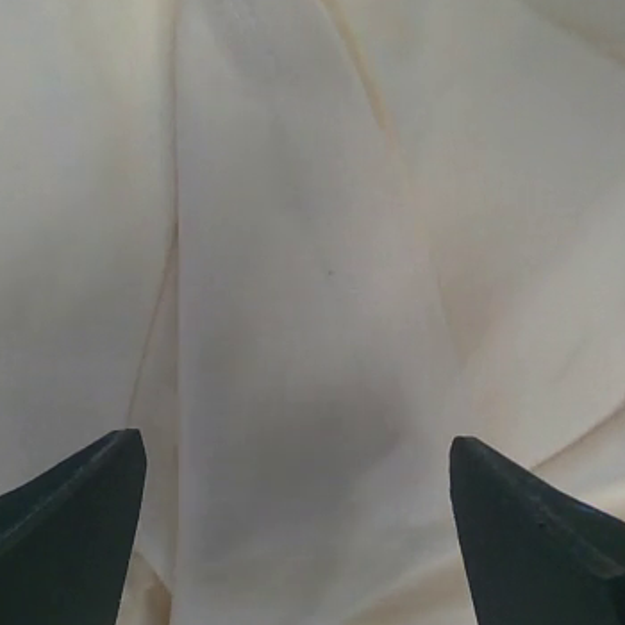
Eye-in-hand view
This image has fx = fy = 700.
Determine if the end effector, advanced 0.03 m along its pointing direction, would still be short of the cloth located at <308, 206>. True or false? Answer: true
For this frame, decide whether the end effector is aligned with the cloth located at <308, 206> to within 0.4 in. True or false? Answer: false
